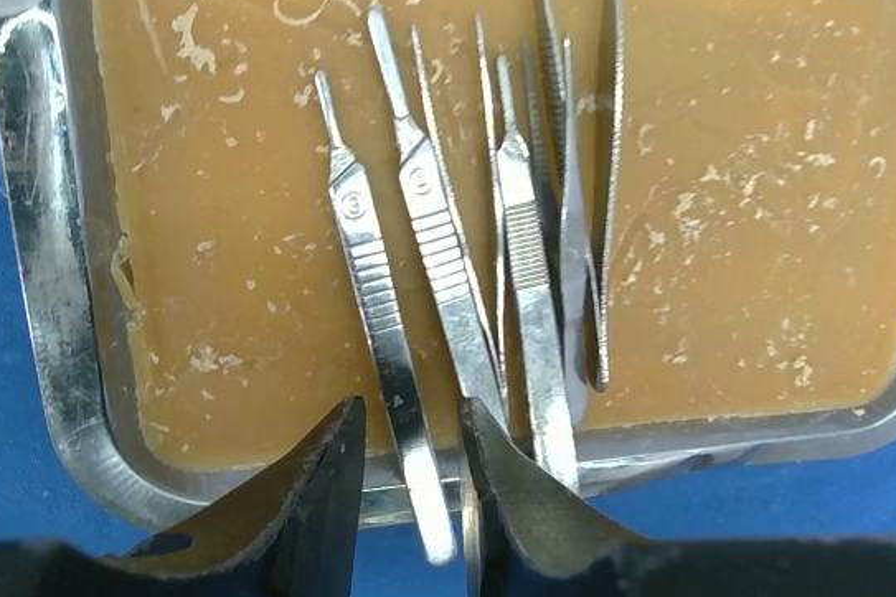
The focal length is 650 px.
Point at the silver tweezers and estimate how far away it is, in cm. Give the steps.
Location: (347, 187)
Edges: (319, 71), (445, 563)
Size in pixels = √((445 - 319)² + (563 - 71)²) = 508 px
Real size ≈ 12.4 cm
Depth = focal length × real size / size in pixels = 650 × 12.4 / 508 = 15.9 cm
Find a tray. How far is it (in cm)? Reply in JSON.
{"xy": [43, 65], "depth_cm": 12.1}
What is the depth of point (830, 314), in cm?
19.5
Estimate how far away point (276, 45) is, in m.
0.137
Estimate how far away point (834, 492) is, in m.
0.219
